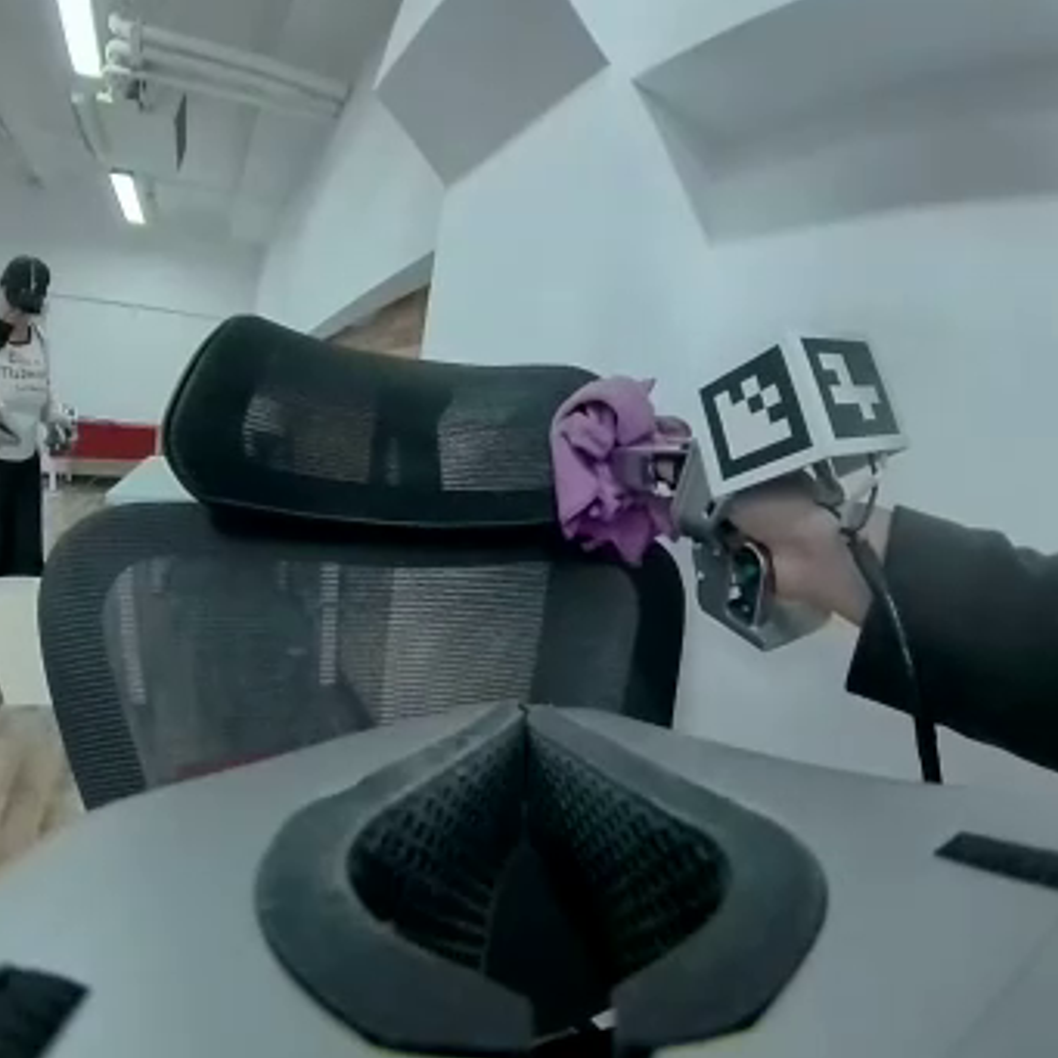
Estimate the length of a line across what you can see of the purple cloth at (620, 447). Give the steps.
Actual size ≈ 14.1 cm
Opposite edges: (620, 380), (620, 553)
Apparent size = 553 - 380 = 173 px
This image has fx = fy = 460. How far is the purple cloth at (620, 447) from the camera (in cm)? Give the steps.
Distance from the camera = focal length * actual size / apparent size = 460 * 14.1 / 173 = 37.5 cm
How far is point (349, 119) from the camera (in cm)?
190.9
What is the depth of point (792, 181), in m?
0.45
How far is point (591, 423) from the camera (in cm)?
36.0
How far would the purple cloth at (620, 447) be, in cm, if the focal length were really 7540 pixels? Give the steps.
Distance from the camera = focal length * actual size / apparent size = 7540 * 14.1 / 173 = 614.5 cm
